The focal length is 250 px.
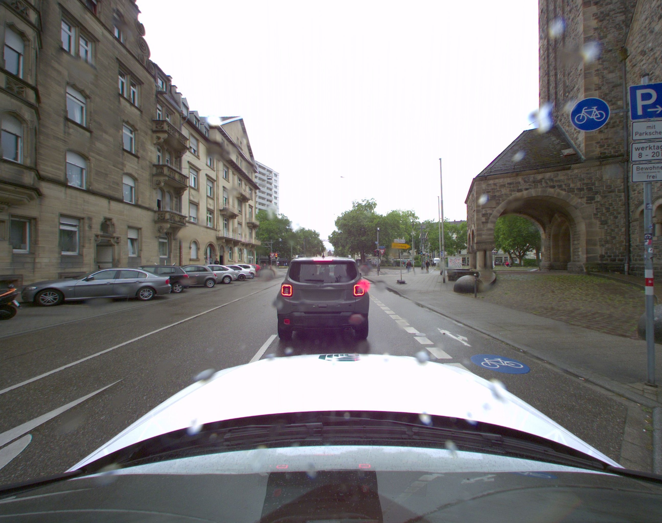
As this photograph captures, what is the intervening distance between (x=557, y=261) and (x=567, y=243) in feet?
4.72

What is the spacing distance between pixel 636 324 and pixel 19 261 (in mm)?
21330

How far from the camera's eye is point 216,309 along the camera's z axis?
28.2 ft

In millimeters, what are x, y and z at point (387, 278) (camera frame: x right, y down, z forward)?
(4601, 1615, 21914)

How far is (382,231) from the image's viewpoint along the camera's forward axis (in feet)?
229

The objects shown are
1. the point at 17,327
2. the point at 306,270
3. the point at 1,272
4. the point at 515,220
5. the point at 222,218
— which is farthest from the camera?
the point at 515,220

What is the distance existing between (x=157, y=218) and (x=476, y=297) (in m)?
22.9

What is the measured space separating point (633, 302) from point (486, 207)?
32.5 ft

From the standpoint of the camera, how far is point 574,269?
15111 millimetres

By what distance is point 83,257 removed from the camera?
46.4 ft

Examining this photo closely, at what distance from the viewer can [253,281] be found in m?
23.1

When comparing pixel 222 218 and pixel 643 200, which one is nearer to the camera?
pixel 643 200

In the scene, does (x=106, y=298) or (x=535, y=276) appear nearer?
(x=106, y=298)

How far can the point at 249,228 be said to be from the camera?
142ft

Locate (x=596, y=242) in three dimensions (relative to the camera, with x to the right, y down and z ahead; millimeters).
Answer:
(14570, -977, 13823)

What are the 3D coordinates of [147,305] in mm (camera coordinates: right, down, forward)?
(-7716, 1843, 10149)

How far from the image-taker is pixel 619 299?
7770 mm

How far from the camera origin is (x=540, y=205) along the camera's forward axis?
17.5 metres

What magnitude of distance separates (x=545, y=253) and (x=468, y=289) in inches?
558

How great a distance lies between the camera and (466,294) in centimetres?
1076

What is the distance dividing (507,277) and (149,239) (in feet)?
82.1

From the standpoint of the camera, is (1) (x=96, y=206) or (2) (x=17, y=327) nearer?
(2) (x=17, y=327)

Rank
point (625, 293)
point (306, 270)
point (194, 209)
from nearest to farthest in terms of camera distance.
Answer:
point (306, 270) < point (625, 293) < point (194, 209)
